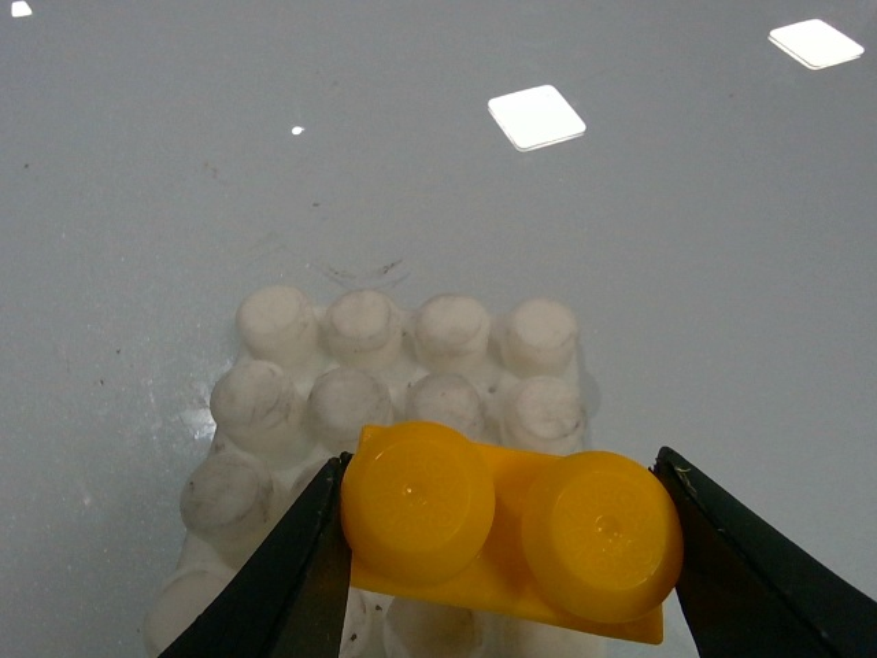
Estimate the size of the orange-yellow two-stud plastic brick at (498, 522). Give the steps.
Actual size ≈ 5.3 cm
Edge pixels: (343, 493), (681, 558)
Size in the image = sqrt((681 - 343)^2 + (558 - 493)^2) = 344 px
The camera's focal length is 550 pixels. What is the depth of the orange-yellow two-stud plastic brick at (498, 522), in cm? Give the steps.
Depth = focal length * actual size / size in the image = 550 * 5.3 / 344 = 8.5 cm
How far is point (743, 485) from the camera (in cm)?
19.3
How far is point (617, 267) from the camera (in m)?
0.240
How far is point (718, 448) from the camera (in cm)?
19.9
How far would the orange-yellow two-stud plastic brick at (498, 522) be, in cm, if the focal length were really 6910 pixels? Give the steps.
Depth = focal length * actual size / size in the image = 6910 * 5.3 / 344 = 106.5 cm
